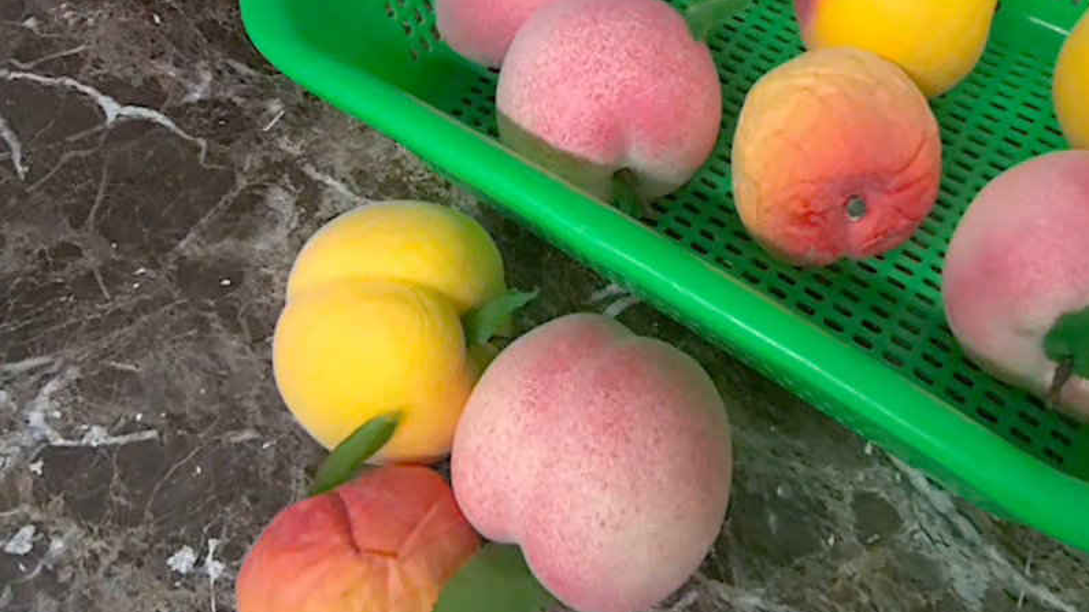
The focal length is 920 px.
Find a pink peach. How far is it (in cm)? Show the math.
Location: (592, 452)
Endpoints: (475, 391), (716, 532)
Size in the image = sqrt((716 - 475)^2 + (532 - 391)^2) = 279 px
Actual size: about 7.8 cm
Distance from the camera = focal length * actual size / size in the image = 920 * 7.8 / 279 = 25.7 cm
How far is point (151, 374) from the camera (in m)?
0.363
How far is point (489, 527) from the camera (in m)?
0.263
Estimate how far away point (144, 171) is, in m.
0.418
